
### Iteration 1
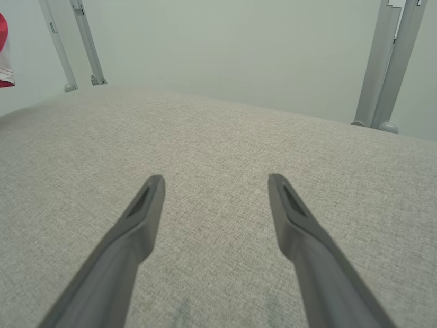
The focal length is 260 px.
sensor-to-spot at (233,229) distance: 18.5 cm.
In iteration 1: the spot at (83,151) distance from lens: 29.1 cm.

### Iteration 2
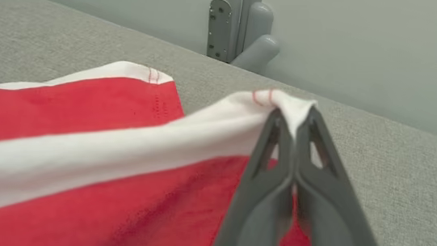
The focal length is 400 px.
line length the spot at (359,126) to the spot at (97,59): 21.9 cm.
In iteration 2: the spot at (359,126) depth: 32.1 cm.
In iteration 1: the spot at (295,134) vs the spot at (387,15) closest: The spot at (295,134).
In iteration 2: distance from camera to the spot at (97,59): 32.9 cm.
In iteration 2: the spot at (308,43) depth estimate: 52.2 cm.
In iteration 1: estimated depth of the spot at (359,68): 55.3 cm.
